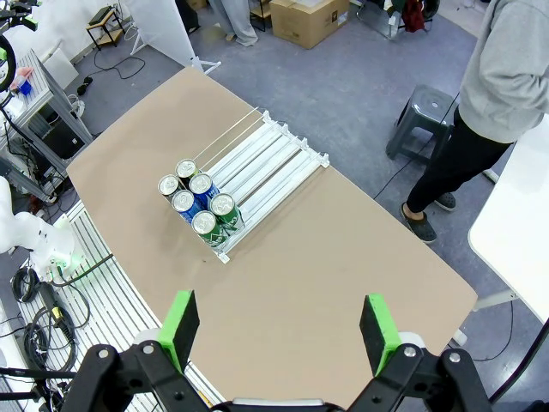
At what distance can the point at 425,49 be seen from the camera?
218.5 centimetres

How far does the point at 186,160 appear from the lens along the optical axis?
2.346 ft

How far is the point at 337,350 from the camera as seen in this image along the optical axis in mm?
636

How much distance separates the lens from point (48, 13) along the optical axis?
6.214 ft

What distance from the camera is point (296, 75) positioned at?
2116mm

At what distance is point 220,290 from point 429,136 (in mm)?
1711

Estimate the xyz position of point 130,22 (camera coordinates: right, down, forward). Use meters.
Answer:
(-1.602, -2.146, 2.725)

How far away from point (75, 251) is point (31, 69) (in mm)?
1572

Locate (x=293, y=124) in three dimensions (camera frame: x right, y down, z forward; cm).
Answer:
(13.0, -58.3, 195.1)

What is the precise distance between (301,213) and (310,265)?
0.439 ft

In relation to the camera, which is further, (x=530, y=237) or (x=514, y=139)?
(x=514, y=139)

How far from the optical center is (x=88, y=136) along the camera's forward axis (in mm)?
1841

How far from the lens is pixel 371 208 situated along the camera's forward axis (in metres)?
0.75

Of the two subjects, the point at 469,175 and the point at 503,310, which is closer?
the point at 469,175

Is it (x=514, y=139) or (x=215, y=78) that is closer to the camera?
(x=514, y=139)

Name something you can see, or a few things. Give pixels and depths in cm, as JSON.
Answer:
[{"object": "dispenser", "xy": [267, 158], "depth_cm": 83.1}, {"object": "cans", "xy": [196, 203], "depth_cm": 66.6}]

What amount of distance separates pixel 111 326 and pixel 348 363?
70.3 centimetres

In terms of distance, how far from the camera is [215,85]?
972 mm
